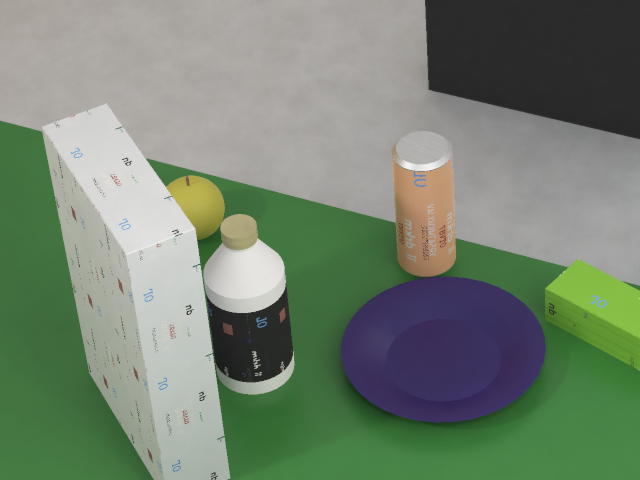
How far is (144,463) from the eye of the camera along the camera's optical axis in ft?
6.014

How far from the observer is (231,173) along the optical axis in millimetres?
3554

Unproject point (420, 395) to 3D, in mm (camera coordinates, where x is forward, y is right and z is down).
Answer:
(1867, 85, 132)

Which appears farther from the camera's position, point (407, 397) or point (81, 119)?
point (407, 397)

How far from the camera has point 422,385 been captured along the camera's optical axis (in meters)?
1.876

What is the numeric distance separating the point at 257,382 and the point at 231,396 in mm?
28

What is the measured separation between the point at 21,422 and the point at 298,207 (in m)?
0.351

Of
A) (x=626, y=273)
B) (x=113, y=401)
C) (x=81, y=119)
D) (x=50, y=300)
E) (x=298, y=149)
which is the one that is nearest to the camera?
(x=81, y=119)

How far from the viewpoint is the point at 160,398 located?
1.721m

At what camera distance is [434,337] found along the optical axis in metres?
1.918

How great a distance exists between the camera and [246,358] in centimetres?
185.7

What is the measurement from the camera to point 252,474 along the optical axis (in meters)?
1.819

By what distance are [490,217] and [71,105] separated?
76.5cm

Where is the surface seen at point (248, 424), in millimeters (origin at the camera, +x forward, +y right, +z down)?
(1861, -61, 156)

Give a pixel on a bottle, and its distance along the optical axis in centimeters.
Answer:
(248,310), 181.9 centimeters

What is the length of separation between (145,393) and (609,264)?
1714mm

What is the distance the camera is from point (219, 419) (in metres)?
1.767

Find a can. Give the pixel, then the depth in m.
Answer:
(424, 203), 1.915 m

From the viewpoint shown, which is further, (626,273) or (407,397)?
(626,273)
